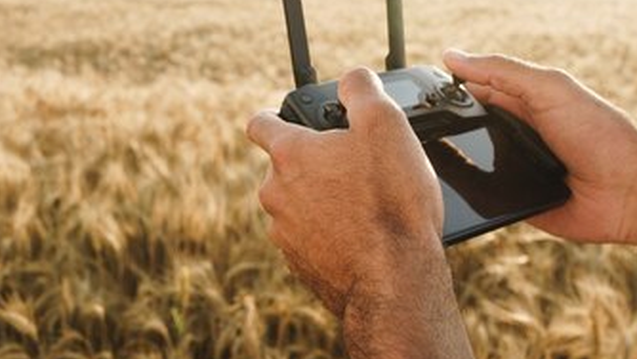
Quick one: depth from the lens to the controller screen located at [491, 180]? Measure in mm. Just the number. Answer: 452
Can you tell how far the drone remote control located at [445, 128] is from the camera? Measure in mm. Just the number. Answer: 461
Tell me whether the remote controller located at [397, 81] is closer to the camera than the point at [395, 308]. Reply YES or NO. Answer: NO
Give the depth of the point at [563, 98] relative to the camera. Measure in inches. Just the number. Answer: 20.1
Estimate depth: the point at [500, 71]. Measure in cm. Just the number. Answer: 53.2
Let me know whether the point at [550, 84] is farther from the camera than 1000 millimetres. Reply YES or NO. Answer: NO
